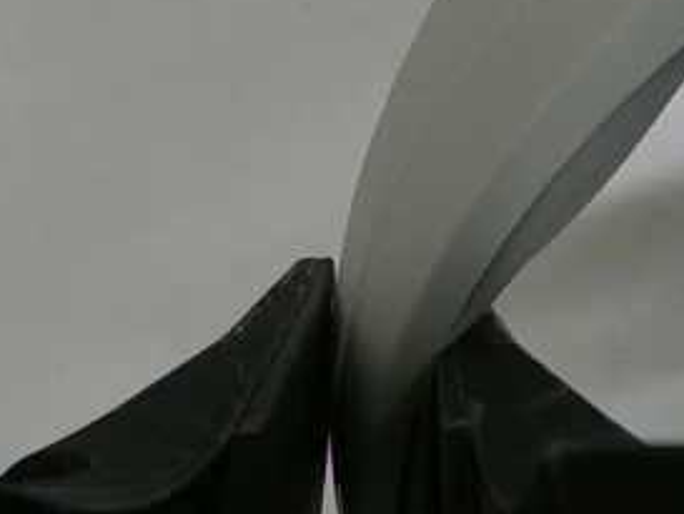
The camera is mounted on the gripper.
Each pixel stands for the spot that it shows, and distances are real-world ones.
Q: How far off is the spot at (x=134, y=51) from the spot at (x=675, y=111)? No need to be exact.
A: Approx. 21 cm
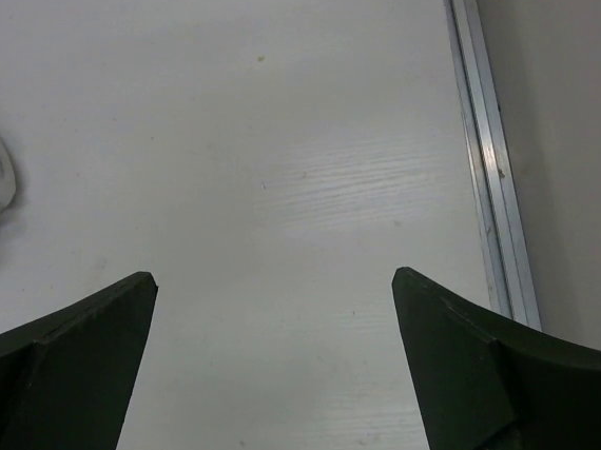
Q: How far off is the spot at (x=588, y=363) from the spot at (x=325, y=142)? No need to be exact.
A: Approx. 32 cm
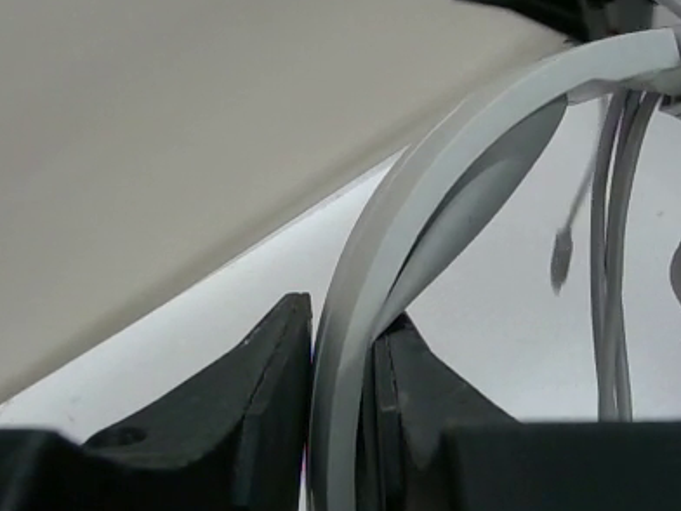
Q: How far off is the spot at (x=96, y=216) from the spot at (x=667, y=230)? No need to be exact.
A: Approx. 59 cm
